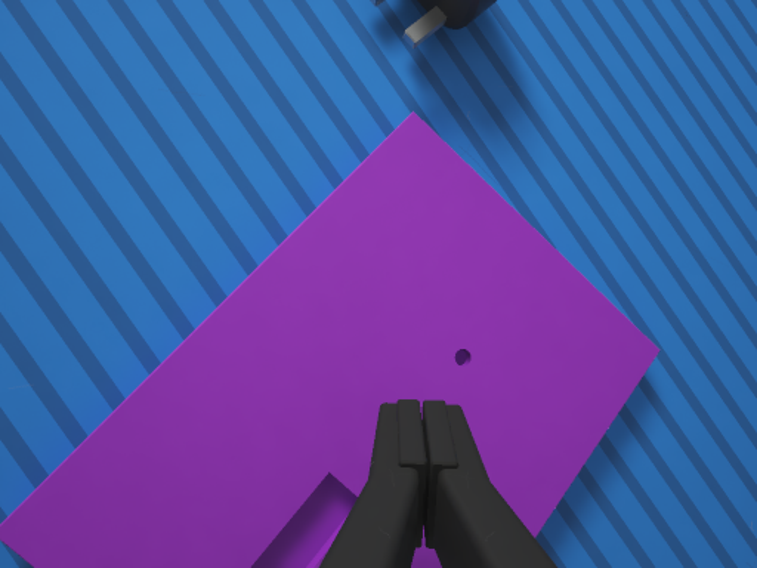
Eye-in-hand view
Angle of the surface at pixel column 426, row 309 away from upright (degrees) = 90
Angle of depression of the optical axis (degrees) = 77
